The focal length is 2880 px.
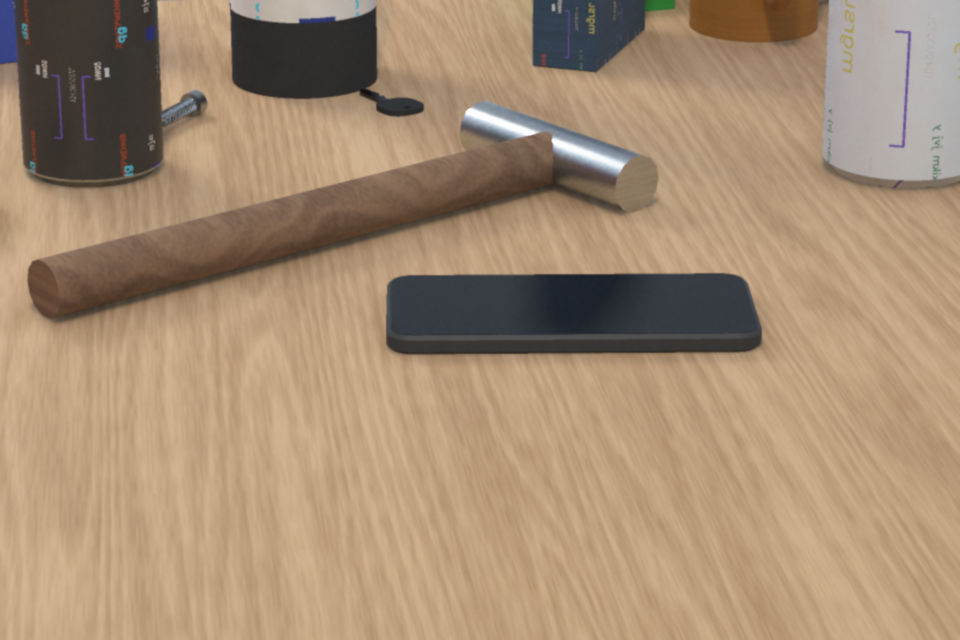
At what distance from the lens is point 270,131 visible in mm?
1419

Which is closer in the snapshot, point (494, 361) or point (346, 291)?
point (494, 361)

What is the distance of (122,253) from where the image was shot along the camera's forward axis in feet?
3.887

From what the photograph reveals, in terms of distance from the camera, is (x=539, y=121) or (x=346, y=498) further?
(x=539, y=121)

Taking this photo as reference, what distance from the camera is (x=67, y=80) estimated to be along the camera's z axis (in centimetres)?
131.5

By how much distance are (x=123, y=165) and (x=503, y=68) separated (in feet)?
0.877

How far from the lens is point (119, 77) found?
1319mm

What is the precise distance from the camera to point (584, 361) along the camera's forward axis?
113.6 cm

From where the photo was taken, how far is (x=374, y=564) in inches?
38.01

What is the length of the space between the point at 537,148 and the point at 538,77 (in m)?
0.194

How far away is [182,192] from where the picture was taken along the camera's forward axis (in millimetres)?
1331

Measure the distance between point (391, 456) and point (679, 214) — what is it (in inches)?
11.73

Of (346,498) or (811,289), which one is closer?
(346,498)

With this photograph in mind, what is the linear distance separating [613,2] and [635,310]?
1.309ft

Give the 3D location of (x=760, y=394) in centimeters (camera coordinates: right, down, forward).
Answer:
(10.8, 2.9, 110.4)

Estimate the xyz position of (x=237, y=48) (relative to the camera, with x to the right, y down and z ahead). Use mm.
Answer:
(-125, -140, 1482)

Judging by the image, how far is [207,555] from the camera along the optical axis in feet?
3.188
